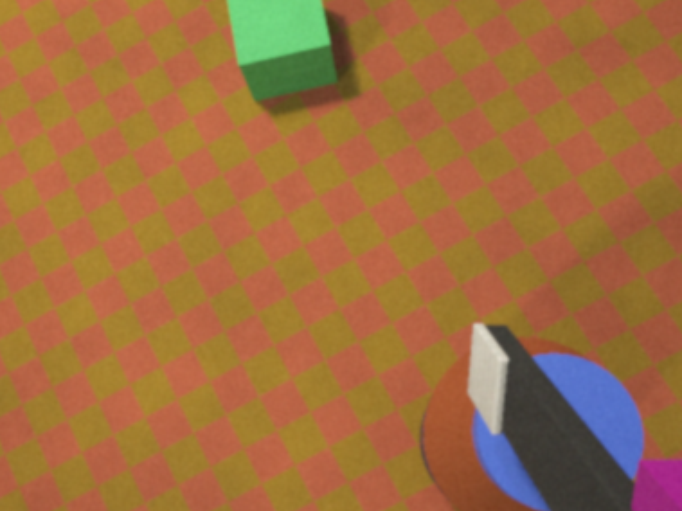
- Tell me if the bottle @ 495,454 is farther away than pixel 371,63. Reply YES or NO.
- NO
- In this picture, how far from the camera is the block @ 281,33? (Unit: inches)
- The block @ 281,33 sits about 12.7 in away.
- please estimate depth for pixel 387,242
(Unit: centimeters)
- Pixel 387,242 sits about 33.9 cm away.
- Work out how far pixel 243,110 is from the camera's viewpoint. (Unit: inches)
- Around 14.0 in.
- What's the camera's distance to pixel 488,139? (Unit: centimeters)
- Pixel 488,139 sits about 34.5 cm away.
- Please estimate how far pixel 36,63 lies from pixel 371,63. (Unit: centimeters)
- 14.5 cm or so.
